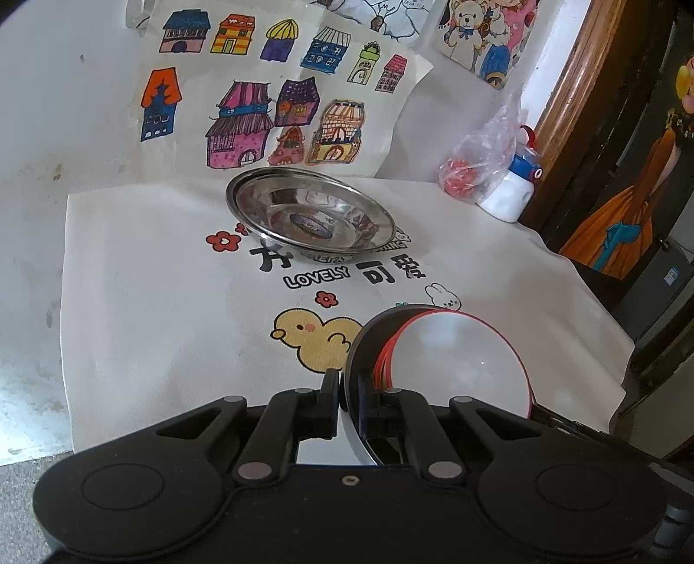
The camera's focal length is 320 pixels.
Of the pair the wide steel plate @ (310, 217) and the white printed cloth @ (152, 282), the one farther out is the wide steel plate.
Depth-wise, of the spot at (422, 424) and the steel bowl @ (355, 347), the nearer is the spot at (422, 424).
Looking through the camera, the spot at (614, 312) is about 124.8 cm away.
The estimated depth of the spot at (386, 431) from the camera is 10.2 cm.
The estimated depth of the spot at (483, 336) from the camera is 18.2 cm.
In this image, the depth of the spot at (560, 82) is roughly 46.4 cm.
